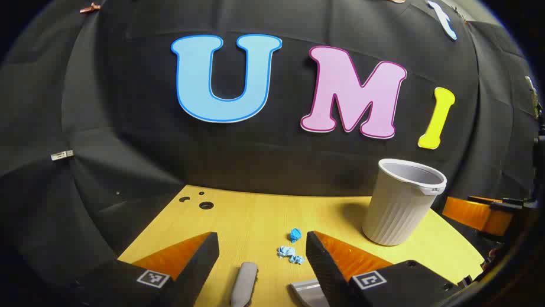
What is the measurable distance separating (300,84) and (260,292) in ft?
2.00

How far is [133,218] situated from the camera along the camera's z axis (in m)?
0.51

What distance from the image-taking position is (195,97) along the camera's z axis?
502 mm

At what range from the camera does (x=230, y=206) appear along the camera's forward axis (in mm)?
629

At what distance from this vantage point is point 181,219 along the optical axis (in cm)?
51.6

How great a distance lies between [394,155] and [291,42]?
0.56 metres

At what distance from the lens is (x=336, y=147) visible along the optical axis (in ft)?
2.00

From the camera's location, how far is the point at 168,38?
1.324ft

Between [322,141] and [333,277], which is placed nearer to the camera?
[333,277]

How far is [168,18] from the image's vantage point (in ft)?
1.20

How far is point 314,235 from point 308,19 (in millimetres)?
573

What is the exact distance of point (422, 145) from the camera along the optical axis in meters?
0.57

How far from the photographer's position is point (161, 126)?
21.60 inches

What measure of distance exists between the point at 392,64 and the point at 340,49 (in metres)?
0.19

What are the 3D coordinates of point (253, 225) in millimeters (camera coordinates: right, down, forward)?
(-57, 255, 546)

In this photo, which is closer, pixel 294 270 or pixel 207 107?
pixel 294 270

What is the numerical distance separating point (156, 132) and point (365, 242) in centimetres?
79.4

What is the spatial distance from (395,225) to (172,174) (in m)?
0.77

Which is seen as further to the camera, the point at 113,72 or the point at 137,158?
the point at 137,158

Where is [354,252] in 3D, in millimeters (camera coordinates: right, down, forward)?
(60, 82, 111)

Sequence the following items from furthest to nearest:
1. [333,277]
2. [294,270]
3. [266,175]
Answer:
[266,175] → [294,270] → [333,277]

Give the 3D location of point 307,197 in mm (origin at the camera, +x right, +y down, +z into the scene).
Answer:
(143, 200, 735)

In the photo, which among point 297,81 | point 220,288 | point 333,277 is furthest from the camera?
point 297,81
